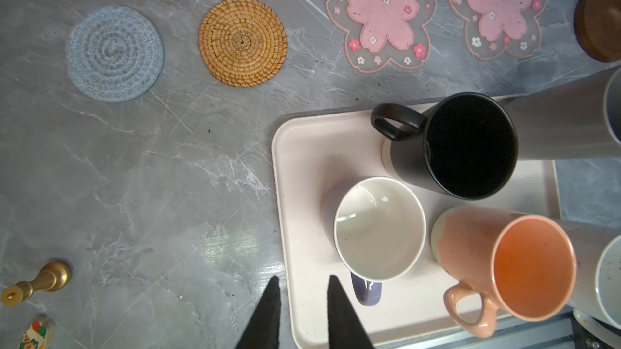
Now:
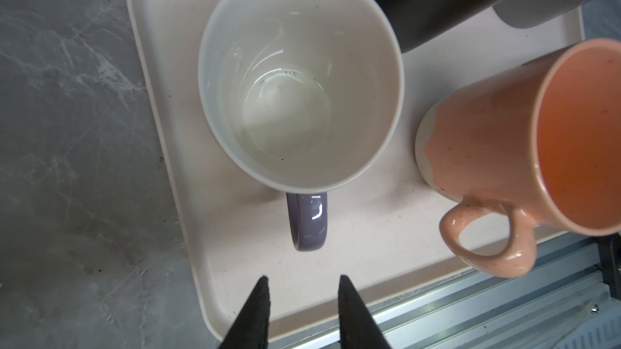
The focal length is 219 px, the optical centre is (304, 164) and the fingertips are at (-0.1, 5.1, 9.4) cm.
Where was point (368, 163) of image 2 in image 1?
[404, 271]
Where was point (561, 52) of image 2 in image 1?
[516, 217]
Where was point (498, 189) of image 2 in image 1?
[477, 283]
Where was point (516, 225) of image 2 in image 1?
[485, 308]
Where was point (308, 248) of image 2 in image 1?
[367, 304]
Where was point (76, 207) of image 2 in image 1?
[225, 255]
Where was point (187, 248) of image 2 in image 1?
[287, 288]
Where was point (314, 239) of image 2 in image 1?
[371, 300]
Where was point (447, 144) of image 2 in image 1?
[450, 247]
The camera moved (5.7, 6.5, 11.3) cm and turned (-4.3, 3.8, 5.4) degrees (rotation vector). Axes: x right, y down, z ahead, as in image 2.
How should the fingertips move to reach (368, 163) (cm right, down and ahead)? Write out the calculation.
Same point in image 1: (404, 271)
Lens distortion: small, but non-square pixels can throw off triangulation
Depth by eye ~ 9.4 cm
Right of the camera = (x - centre x) * depth / focal length = (368 - 304) * 9.4 / 219 = 2.7 cm
Down from the camera = (y - centre y) * depth / focal length = (163 - 164) * 9.4 / 219 = 0.0 cm
From the fingertips = (right, down, depth) - fingertips = (2.7, 0.0, 9.4) - (-0.1, 5.1, 9.4) = (2.8, -5.1, 0.0) cm
Between the fingers? no
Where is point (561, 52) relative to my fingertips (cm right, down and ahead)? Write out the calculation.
Same point in image 1: (516, 217)
Lens distortion: small, but non-square pixels can throw off triangulation
Depth by eye ~ 10.5 cm
Right of the camera ~ 12.4 cm
Down from the camera ~ -5.0 cm
From the fingertips = (right, down, depth) - fingertips = (12.4, -5.0, 10.5) - (-0.1, 5.1, 9.4) = (12.5, -10.1, 1.1) cm
Between the fingers? no
